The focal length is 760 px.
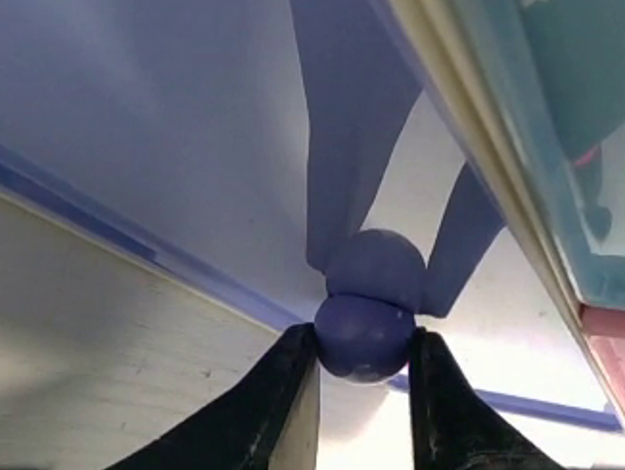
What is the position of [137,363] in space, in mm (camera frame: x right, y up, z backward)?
(-34, -25, -150)

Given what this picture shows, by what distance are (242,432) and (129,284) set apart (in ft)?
0.199

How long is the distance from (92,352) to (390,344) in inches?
2.12

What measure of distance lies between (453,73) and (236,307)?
0.335 ft

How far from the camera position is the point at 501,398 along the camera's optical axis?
8.24 inches

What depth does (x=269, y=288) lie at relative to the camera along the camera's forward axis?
0.163 m

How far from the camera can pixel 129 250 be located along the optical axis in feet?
0.472

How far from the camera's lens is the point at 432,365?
0.117m

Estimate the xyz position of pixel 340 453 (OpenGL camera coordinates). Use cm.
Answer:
(0.9, -6.6, -22.5)

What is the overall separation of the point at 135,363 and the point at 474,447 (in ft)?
0.274

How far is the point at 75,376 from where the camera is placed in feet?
0.448

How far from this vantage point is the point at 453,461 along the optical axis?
0.262ft

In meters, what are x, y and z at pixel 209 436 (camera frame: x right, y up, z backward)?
(-0.012, -0.024, -0.091)

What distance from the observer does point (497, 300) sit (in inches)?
5.67

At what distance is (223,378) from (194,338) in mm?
15

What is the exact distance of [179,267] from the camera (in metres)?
0.152

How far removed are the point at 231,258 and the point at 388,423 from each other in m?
0.125

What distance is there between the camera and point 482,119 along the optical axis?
0.086m
